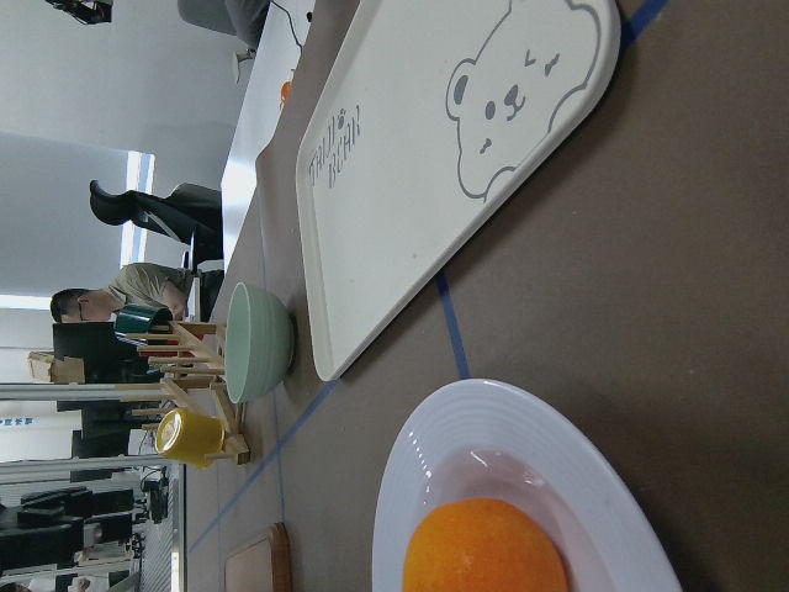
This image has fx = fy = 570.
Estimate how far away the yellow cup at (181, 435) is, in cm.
80.3
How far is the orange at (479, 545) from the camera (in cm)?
24.0
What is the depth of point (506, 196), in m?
0.287
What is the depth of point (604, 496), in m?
0.187
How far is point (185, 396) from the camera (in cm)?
94.6
